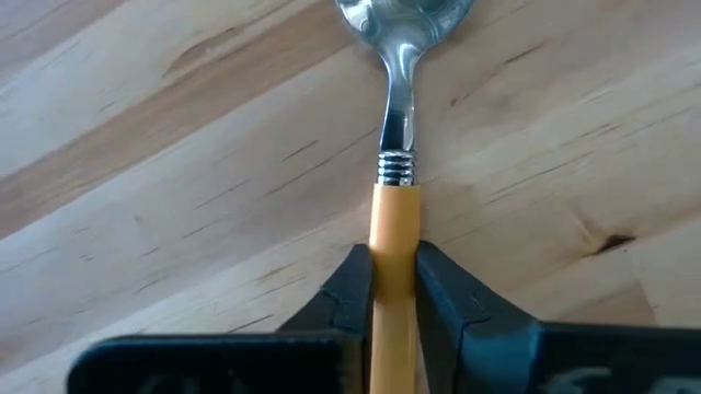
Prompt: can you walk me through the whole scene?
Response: a spoon with a shiny metal head and a yellow-orange handle is in the middle, with its handle between two dark gripper fingers. behind it is a light wooden surface with streaky grain and a dark knot on the right.

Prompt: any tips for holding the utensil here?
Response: grip it by the yellow-orange handle

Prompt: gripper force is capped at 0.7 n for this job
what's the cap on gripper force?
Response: it's capped at 0.7 n.

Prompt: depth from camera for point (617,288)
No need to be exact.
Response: 10 cm

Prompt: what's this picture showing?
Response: a black gripper with its fingers around the yellow-orange handle of a metal spoon, over a wooden surface.

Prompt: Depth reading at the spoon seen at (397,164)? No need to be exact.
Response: 10 cm

